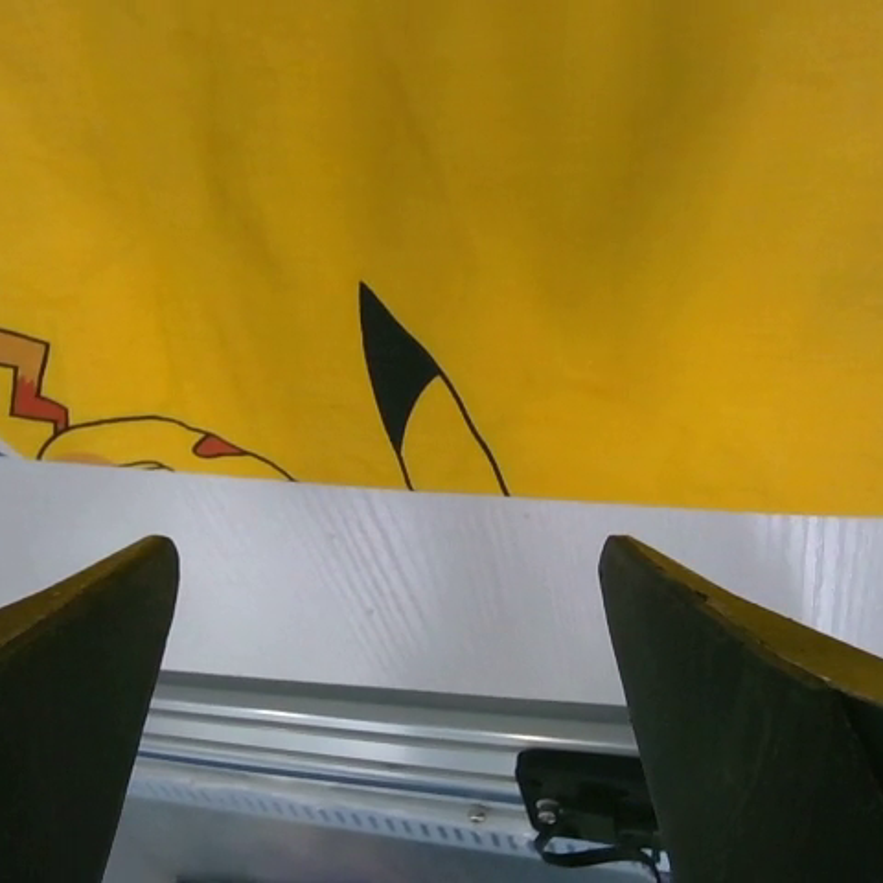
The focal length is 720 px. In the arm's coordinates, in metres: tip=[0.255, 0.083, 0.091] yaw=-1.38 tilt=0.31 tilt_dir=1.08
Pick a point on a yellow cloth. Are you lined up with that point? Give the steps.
Yellow cloth: pixel (676, 238)
Spot straight below the gripper: (455, 356)
Offset right in the picture ≈ 0.051 m
Offset up in the picture ≈ 0.042 m
Picture right, in the arm's axes = (cos(yaw), sin(yaw)) = (cos(-1.38), sin(-1.38)) = (0.190, -0.982)
Picture up, in the arm's axes = (-sin(yaw), cos(yaw)) = (0.982, 0.190)
Move = offset right × picture right + offset up × picture up = 0.051 × (0.190, -0.982) + 0.042 × (0.982, 0.190) = (0.051, -0.042) m
Target = tip + move = (0.255, 0.083) + (0.051, -0.042) = (0.306, 0.041) m
Length of the move = √(0.051² + (-0.042)²) = 0.066 m
Lined up (within 0.02 m)? 0.066 ≥ 0.02, so no
